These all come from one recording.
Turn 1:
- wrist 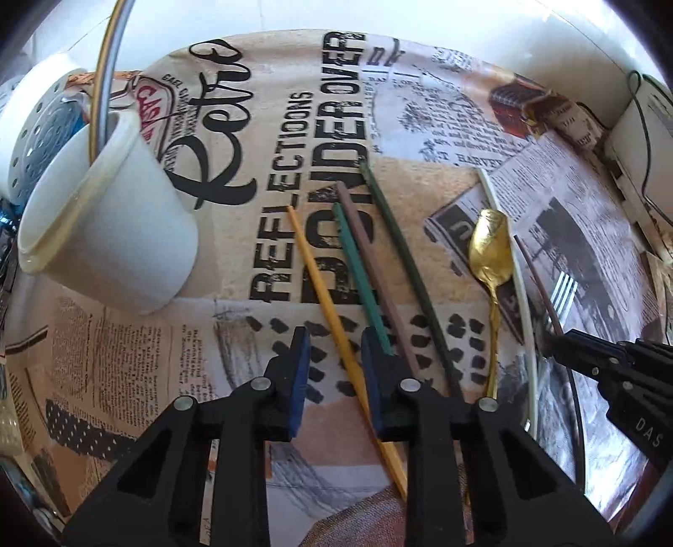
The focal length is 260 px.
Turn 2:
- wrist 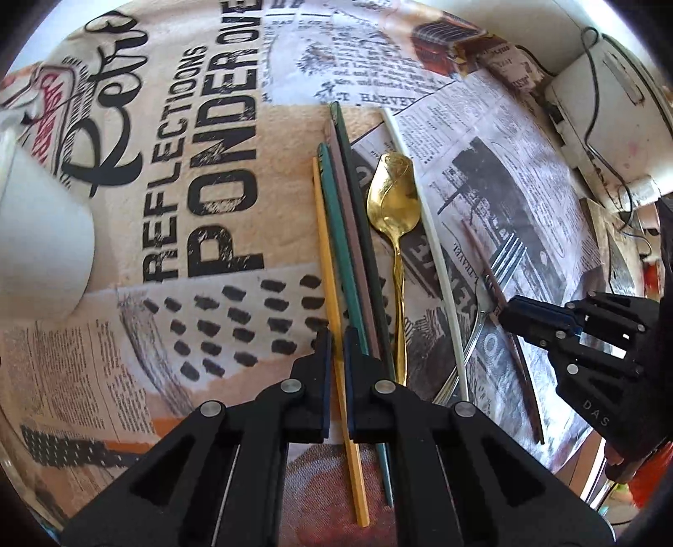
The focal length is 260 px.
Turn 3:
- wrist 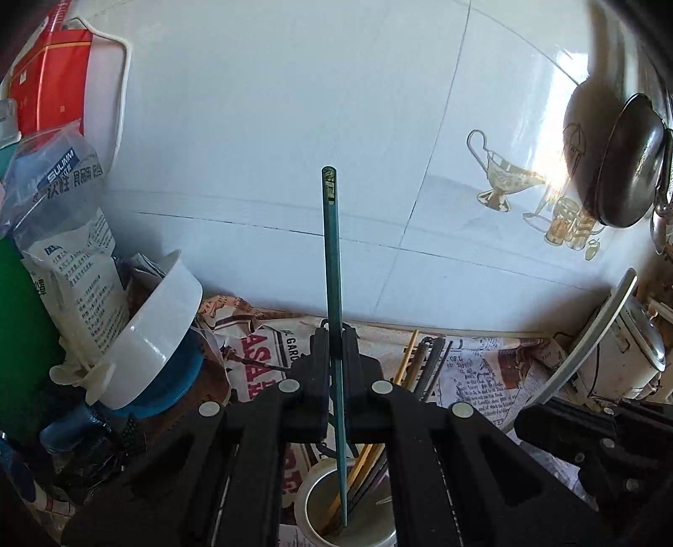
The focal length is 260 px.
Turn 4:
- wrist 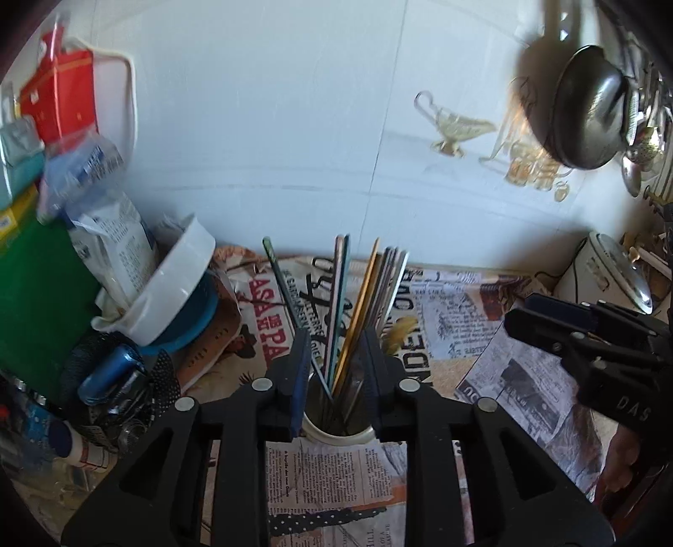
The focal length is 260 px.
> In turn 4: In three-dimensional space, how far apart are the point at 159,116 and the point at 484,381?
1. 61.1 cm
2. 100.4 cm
1
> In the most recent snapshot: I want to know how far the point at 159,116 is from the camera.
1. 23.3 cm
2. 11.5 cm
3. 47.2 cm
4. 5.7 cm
1
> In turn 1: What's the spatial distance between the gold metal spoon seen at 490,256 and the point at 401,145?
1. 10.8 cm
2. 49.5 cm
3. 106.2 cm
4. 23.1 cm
1
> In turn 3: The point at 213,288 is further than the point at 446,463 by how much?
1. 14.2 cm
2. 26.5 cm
2
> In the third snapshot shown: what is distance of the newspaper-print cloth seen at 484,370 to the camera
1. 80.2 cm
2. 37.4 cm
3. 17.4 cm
2
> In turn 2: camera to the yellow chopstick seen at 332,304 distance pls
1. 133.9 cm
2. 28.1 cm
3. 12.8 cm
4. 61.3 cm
3
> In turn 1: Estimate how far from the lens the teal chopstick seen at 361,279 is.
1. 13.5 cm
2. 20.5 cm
1
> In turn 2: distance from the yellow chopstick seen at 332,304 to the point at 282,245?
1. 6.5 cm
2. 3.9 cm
2
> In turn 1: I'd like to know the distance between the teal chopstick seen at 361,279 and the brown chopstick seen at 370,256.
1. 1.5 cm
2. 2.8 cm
1
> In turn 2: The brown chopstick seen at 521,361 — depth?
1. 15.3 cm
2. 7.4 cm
1
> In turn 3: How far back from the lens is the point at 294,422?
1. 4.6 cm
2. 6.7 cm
2
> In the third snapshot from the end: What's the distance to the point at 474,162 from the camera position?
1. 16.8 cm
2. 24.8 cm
1
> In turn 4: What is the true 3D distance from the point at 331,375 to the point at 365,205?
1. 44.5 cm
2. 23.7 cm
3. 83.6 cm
2
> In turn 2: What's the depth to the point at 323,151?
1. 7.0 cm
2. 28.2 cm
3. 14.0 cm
3
